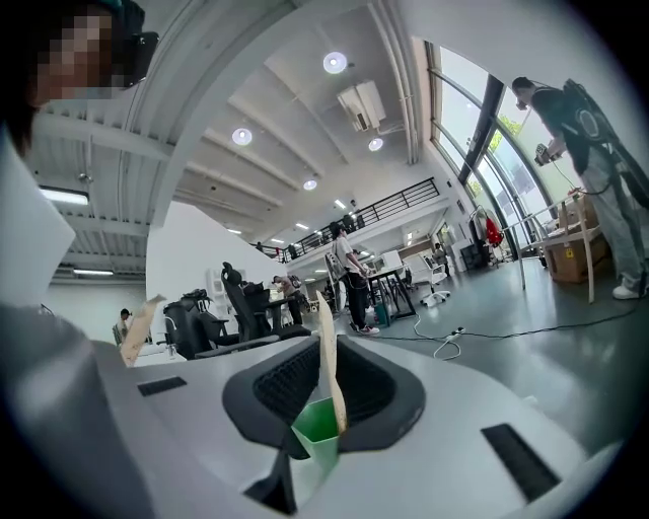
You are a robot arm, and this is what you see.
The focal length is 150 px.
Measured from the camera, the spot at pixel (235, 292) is 1.15 m away.
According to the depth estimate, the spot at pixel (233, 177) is 5.51 m from the camera.
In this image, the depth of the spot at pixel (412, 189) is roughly 5.11 m.
